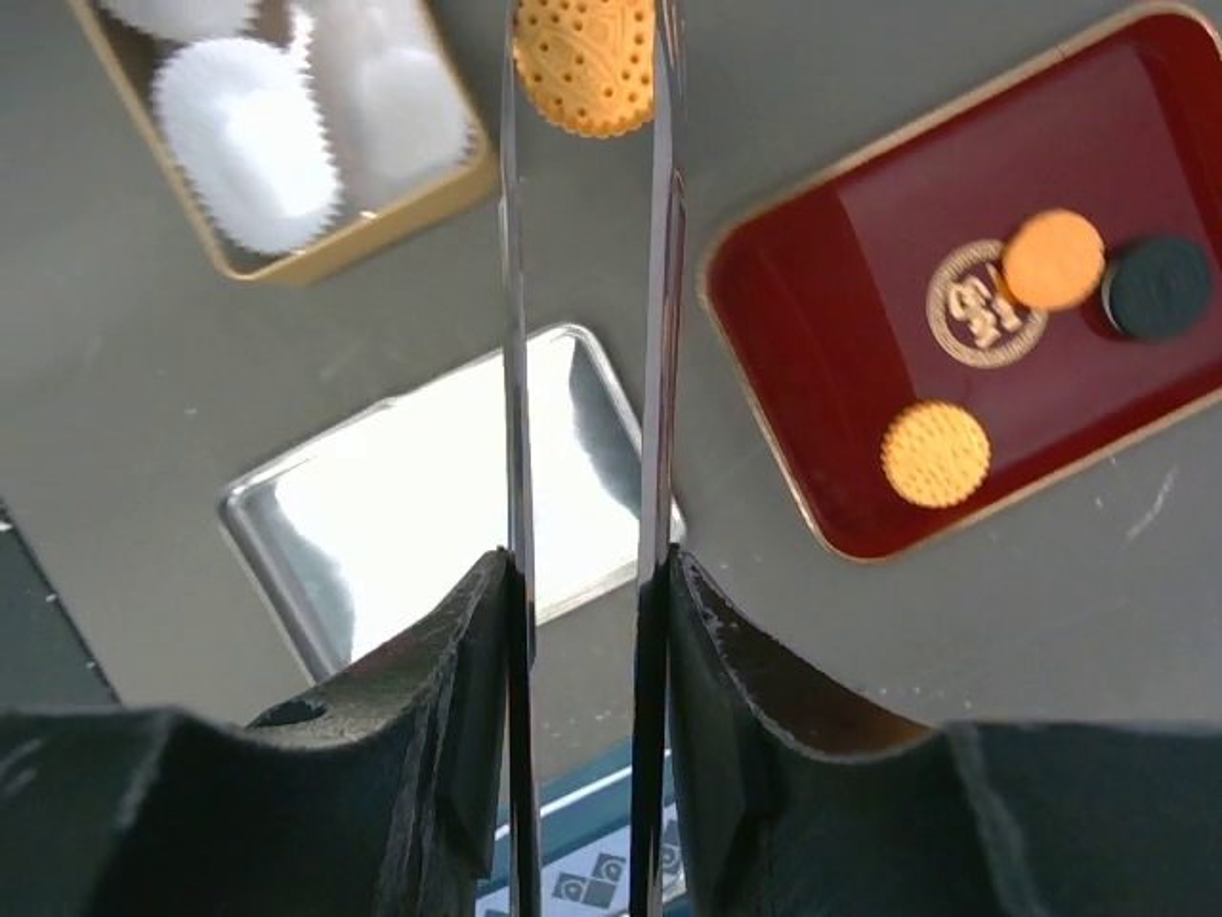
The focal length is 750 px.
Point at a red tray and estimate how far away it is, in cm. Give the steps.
Location: (821, 287)
Endpoints: (930, 116), (1103, 456)
Size in pixels = √((1103 − 930)² + (456 − 116)²) = 381 px
Real size ≈ 17.1 cm
Depth = focal length × real size / size in pixels = 750 × 17.1 / 381 = 33.7 cm
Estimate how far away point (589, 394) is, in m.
0.345
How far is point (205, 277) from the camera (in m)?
0.335
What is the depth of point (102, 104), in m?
0.323
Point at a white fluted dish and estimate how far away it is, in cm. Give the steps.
Location: (235, 109)
Endpoints: (181, 170), (319, 119)
Size in pixels = √((319 − 181)² + (170 − 119)²) = 147 px
Real size ≈ 5.7 cm
Depth = focal length × real size / size in pixels = 750 × 5.7 / 147 = 29.1 cm
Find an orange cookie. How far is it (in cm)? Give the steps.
Location: (583, 52)
Endpoints: (518, 68), (652, 68)
Size in pixels = 652 − 518 = 134 px
Real size ≈ 3.8 cm
Depth = focal length × real size / size in pixels = 750 × 3.8 / 134 = 21.3 cm
